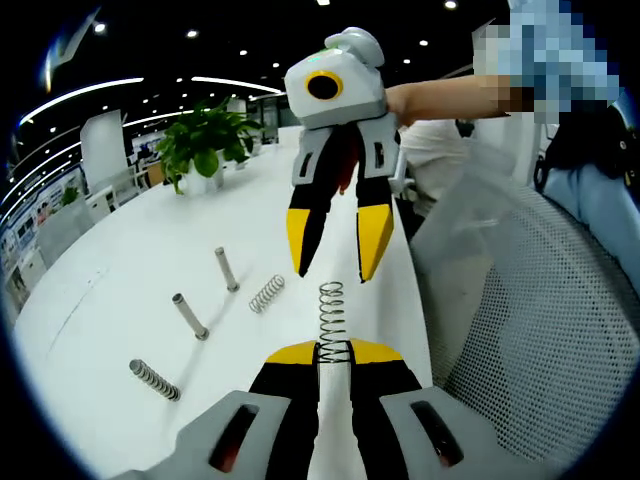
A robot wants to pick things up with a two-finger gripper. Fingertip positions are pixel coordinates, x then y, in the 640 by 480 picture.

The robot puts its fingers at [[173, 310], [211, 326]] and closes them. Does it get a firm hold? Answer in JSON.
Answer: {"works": true}

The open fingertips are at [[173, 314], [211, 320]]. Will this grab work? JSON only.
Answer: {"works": true}

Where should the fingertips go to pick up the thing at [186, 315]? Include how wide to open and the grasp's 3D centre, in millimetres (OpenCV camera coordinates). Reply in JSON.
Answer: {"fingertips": [[178, 327], [202, 309]], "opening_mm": 34, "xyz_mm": [-137, 75, 169]}

